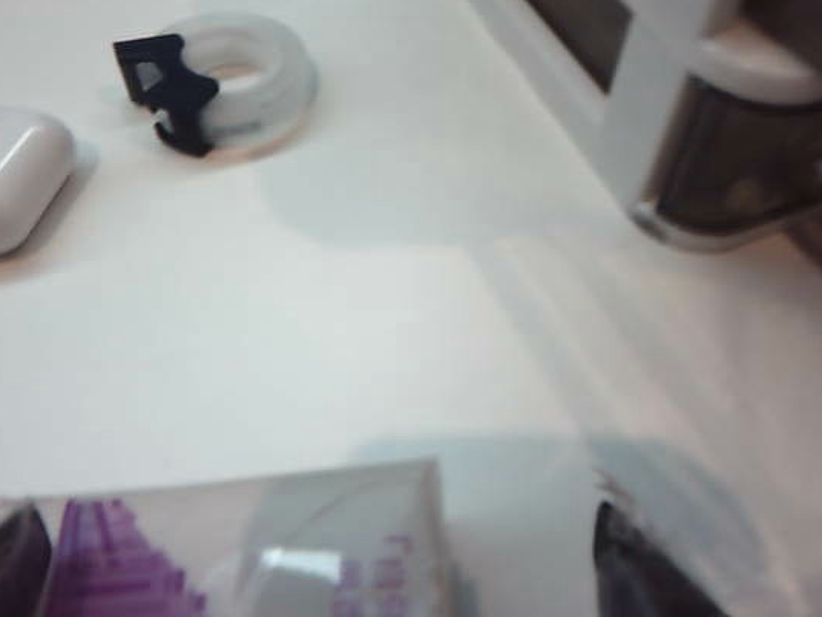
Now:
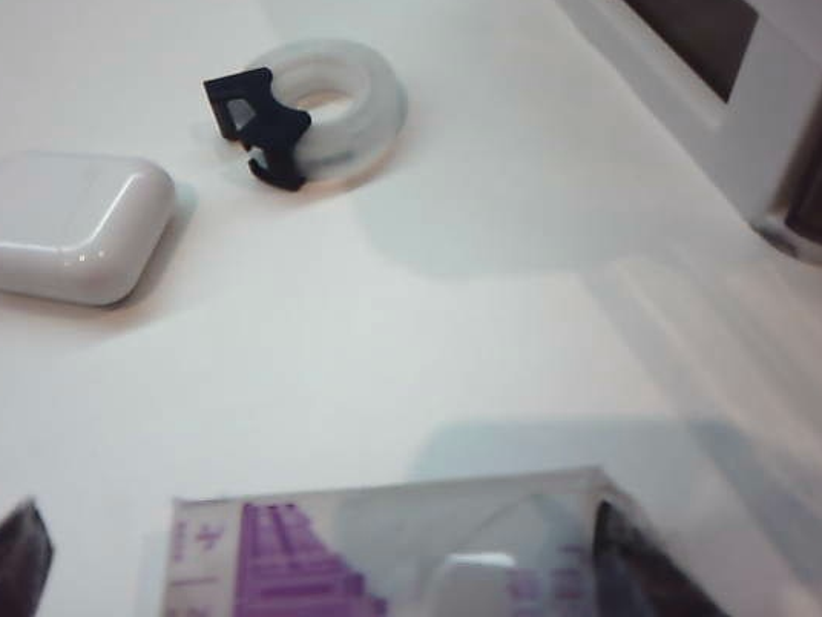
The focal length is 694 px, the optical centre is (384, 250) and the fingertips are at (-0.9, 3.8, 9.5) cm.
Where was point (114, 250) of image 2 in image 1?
[5, 201]
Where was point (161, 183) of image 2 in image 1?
[61, 139]
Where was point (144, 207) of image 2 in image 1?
[41, 161]
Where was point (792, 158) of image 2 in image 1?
[659, 149]
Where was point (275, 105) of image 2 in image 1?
[184, 70]
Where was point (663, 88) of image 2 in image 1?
[555, 83]
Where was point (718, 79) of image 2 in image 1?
[601, 75]
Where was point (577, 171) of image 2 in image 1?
[473, 156]
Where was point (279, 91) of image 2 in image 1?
[191, 59]
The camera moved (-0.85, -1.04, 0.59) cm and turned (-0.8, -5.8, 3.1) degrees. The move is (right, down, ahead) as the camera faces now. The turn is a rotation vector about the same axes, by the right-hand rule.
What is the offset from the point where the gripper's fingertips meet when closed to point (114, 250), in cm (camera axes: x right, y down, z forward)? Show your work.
In image 1: (5, 201)
Lens distortion: small
Without the rotation = (5, 201) rotated by (0.8, 5.8, -3.1) degrees = (89, 212)
Shift in y = 212 − 250 = -38 px
Pixels from centre = 212 − 250 = -38 px
Depth = (focal length × move down − pixels from centre × move ahead) ÷ shift = (694 × (-1.04) − (-38) × 0.59) ÷ (-38) = (-721.76 − (-22.42)) ÷ (-38) = -699.34 ÷ (-38) = 18.4 cm
Right of the camera = (x − centre x) × depth ÷ focal length = (114 − 384) × 18.4 ÷ 694 = -7.2 cm
Down from the camera = (y − centre y) × depth ÷ focal length = (250 − 250) × 18.4 ÷ 694 = 0.0 cm
Offset = (right, down, depth) − fingertips = (-7.2, 0.0, 18.4) − (-0.9, 3.8, 9.5) = (-6.3, -3.8, 8.9) cm
Would closing now pinch that exact spot? no
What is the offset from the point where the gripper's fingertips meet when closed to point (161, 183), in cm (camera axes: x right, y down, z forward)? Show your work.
In image 1: (61, 139)
Lens distortion: small
Without the rotation = (61, 139) rotated by (0.8, 5.8, -3.1) degrees = (137, 149)
Shift in y = 149 − 183 = -34 px
Pixels from centre = 149 − 250 = -101 px
Depth = (focal length × move down − pixels from centre × move ahead) ÷ shift = (694 × (-1.04) − (-101) × 0.59) ÷ (-34) = (-721.76 − (-59.59)) ÷ (-34) = -662.17 ÷ (-34) = 19.5 cm
Right of the camera = (x − centre x) × depth ÷ focal length = (161 − 384) × 19.5 ÷ 694 = -6.3 cm
Down from the camera = (y − centre y) × depth ÷ focal length = (183 − 250) × 19.5 ÷ 694 = -1.9 cm
Offset = (right, down, depth) − fingertips = (-6.3, -1.9, 19.5) − (-0.9, 3.8, 9.5) = (-5.4, -5.7, 10.0) cm
Would closing now pinch that exact spot? no
